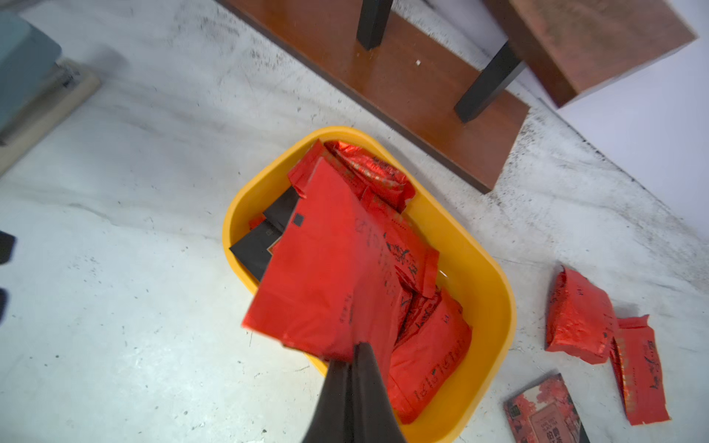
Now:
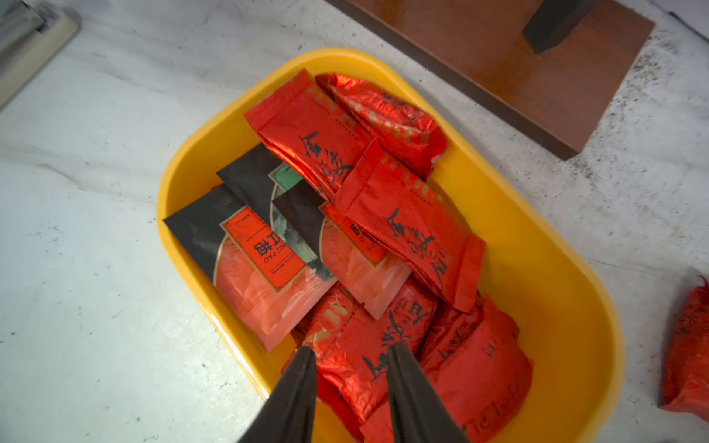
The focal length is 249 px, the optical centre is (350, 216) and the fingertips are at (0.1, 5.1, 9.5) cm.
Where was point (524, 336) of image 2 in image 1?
[465, 312]
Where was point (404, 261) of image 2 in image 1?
[392, 267]
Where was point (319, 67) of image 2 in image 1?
[327, 137]
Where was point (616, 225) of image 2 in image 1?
[516, 236]
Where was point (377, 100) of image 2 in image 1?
[369, 162]
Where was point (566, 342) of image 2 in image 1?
[489, 311]
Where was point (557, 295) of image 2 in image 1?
[483, 282]
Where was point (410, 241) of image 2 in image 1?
[394, 254]
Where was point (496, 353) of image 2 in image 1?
[450, 320]
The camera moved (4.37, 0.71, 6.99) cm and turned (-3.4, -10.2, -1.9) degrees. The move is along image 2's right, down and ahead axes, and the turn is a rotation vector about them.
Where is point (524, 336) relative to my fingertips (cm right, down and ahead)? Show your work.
Same point in image 1: (465, 312)
Lens distortion: small
Corrected for the turn = (465, 312) rotated by (3.4, 10.2, 1.9) degrees = (517, 309)
Shift in y = 309 - 336 = -27 px
Pixels from centre = 309 - 216 = 93 px
Depth = (focal length * move down - pixels from centre * move ahead) / shift = (249 * 0.71 - 93 * 6.99) / (-27) = (176.79 - 650.07) / (-27) = -473.28 / (-27) = 17.5 cm
Right of the camera ≈ 12.3 cm
Down from the camera ≈ 7.9 cm
From the fingertips = (right, down, depth) - fingertips = (12.3, 7.9, 17.5) - (0.1, 5.1, 9.5) = (12.2, 2.8, 8.0) cm
If I closed now, would that point be between the fingertips? no
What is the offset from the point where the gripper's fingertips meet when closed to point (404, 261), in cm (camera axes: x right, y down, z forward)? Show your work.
Same point in image 1: (392, 267)
Lens distortion: small
Corrected for the turn = (392, 267) rotated by (3.4, 10.2, 1.9) degrees = (437, 256)
Shift in x = 437 - 404 = 33 px
Pixels from centre = 437 - 350 = 87 px
Depth = (focal length * move right - pixels from centre * move ahead) / shift = (249 * 4.37 - 87 * 6.99) / 33 = (1088.13 - 608.13) / 33 = 480 / 33 = 14.5 cm
Right of the camera = (x - centre x) * depth / focal length = (404 - 350) * 14.5 / 249 = 3.1 cm
Down from the camera = (y - centre y) * depth / focal length = (261 - 216) * 14.5 / 249 = 2.6 cm
From the fingertips = (right, down, depth) - fingertips = (3.1, 2.6, 14.5) - (0.1, 5.1, 9.5) = (3.0, -2.5, 5.0) cm
If I closed now, would that point be between the fingertips? no
